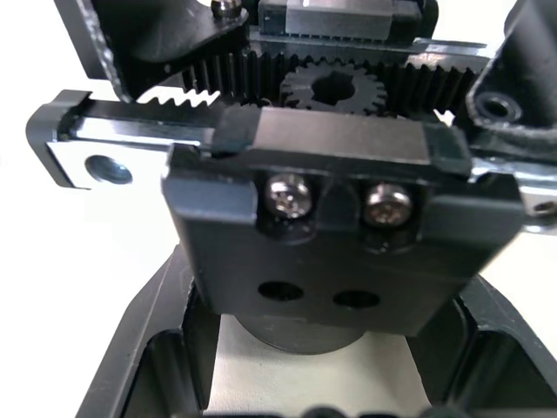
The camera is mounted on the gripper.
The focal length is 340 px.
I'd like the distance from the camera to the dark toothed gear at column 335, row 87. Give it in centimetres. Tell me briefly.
6.8 centimetres from the camera.
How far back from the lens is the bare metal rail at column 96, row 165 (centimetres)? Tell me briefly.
Somewhere near 6.2 centimetres.
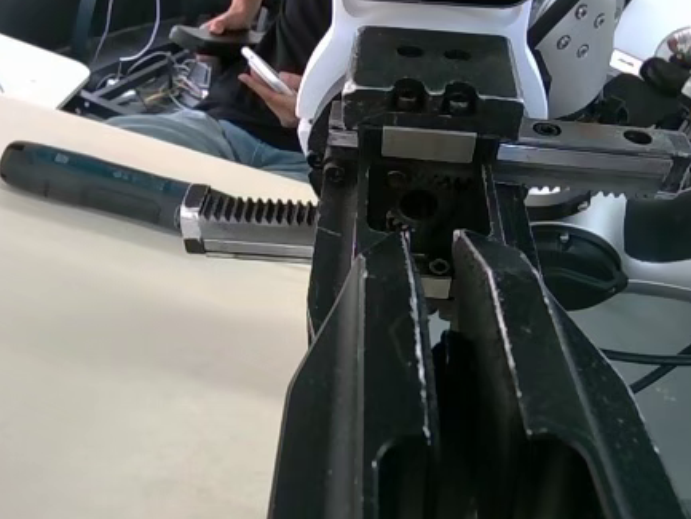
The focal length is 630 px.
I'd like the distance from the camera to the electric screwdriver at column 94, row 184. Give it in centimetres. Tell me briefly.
47.7 centimetres from the camera.
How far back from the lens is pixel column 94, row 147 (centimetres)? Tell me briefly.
Somewhere near 56.9 centimetres.
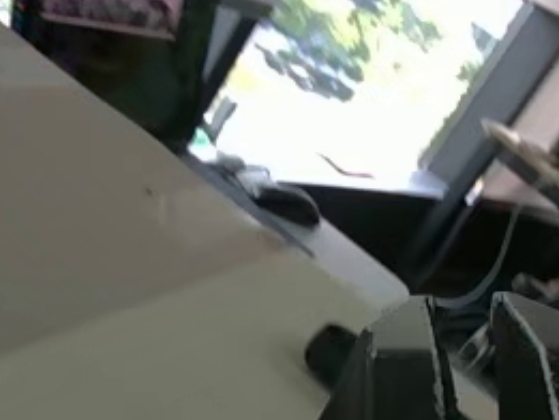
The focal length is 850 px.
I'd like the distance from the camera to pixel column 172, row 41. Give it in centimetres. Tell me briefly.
101.4 centimetres from the camera.
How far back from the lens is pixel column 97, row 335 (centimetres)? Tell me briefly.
Somewhere near 45.2 centimetres.
